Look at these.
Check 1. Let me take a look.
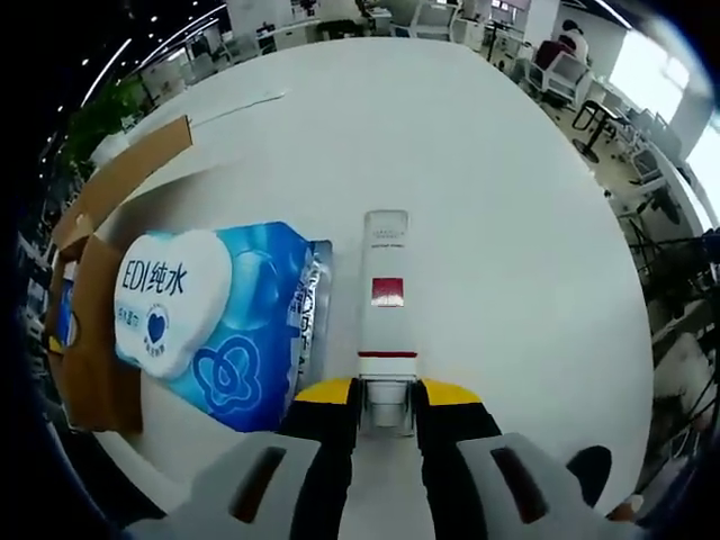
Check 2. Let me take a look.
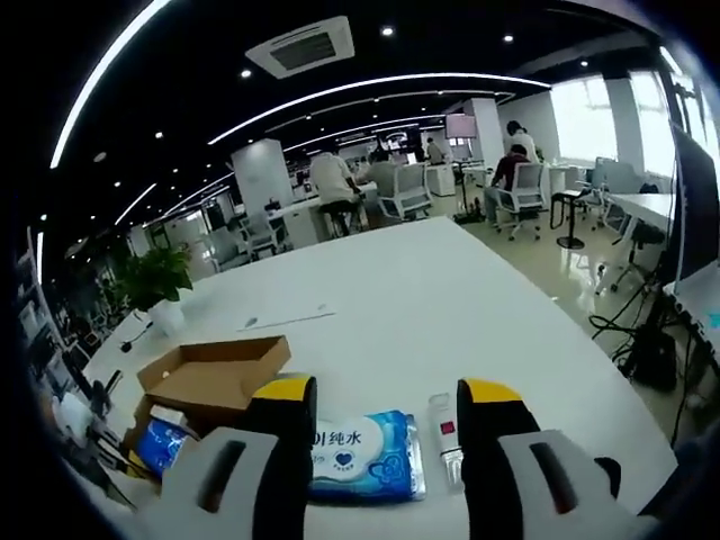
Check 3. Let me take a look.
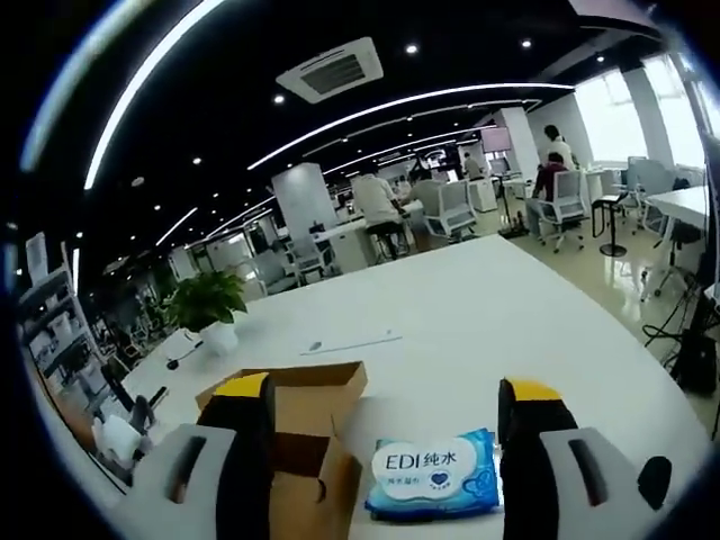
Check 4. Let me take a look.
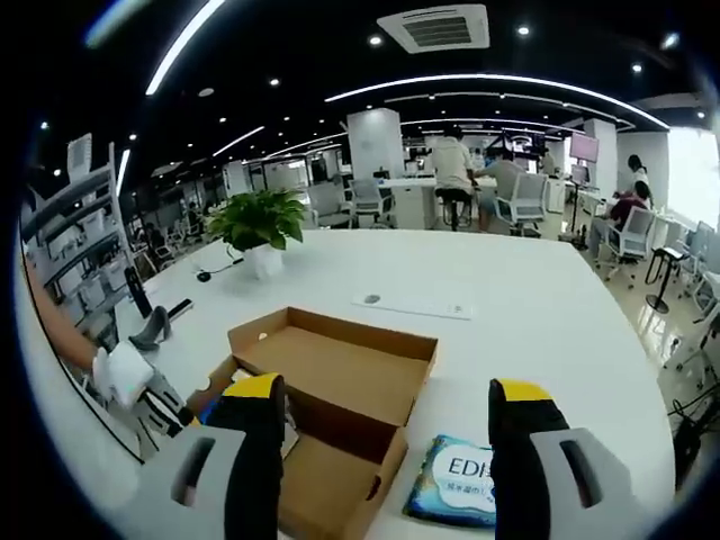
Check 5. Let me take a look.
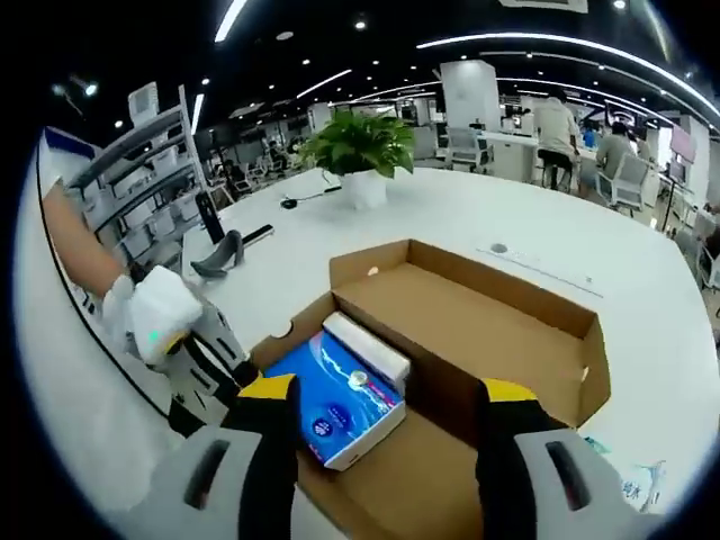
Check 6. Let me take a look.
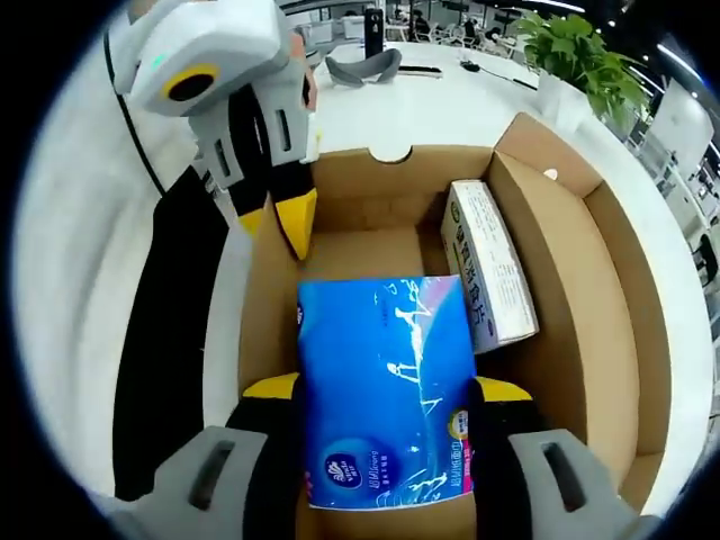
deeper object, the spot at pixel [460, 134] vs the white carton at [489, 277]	the spot at pixel [460, 134]
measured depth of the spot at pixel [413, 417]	9.5 cm
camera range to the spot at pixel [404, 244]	20.8 cm
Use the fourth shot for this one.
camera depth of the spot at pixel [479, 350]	39.8 cm
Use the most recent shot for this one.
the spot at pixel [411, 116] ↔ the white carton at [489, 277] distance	32.9 cm
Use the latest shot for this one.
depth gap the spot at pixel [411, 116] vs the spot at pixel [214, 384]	16.5 cm
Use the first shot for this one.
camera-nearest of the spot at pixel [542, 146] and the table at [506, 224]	the table at [506, 224]
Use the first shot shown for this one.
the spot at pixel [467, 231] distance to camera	17.0 cm
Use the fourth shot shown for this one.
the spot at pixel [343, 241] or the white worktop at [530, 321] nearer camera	the white worktop at [530, 321]
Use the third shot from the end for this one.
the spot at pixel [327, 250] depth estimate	96.8 cm
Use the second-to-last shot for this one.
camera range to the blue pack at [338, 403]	19.3 cm
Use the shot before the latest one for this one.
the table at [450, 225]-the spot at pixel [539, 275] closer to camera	the spot at pixel [539, 275]
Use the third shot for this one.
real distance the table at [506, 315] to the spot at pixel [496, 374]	17.4 cm
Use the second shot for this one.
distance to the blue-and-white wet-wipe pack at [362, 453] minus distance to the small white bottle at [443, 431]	-4.1 cm
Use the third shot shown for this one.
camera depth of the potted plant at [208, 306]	66.2 cm
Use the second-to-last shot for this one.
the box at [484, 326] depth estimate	23.4 cm
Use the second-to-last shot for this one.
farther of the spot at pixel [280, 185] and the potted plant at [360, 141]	the spot at pixel [280, 185]
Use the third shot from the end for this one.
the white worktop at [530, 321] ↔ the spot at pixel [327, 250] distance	78.2 cm
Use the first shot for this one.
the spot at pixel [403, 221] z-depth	12.4 cm
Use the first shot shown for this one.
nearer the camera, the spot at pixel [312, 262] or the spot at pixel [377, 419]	the spot at pixel [377, 419]
